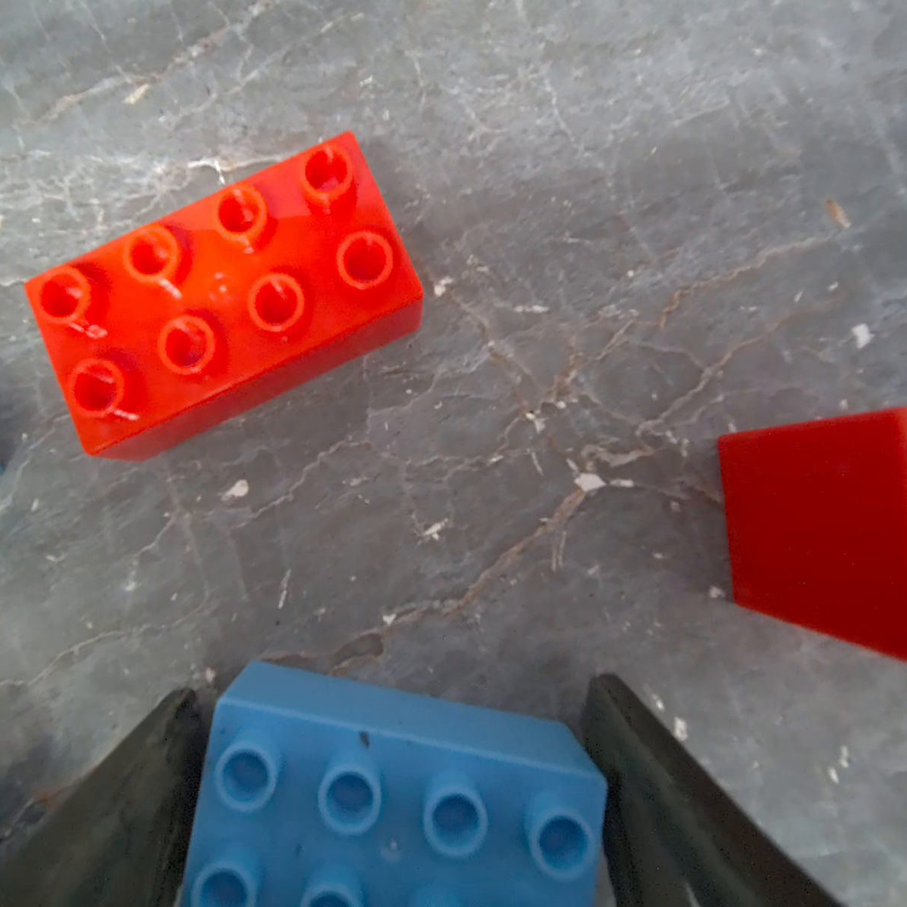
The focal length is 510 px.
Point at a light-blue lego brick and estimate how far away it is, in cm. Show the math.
Position in the image: (379, 798)
Edge pixels: (202, 782), (601, 821)
Span in the image = √((601 - 202)² + (821 - 782)²) = 401 px
True span ≈ 6.2 cm
Distance from the camera = focal length × true span / span in the image = 510 × 6.2 / 401 = 7.9 cm
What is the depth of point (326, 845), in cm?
7.8
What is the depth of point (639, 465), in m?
0.104
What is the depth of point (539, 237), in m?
0.108
